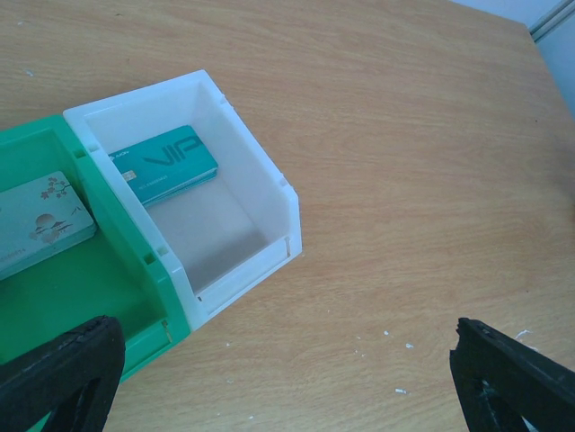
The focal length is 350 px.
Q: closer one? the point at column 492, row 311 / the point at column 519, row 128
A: the point at column 492, row 311
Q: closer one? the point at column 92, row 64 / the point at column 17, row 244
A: the point at column 17, row 244
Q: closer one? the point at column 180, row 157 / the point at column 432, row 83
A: the point at column 180, row 157
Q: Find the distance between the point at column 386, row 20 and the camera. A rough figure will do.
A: 23 inches
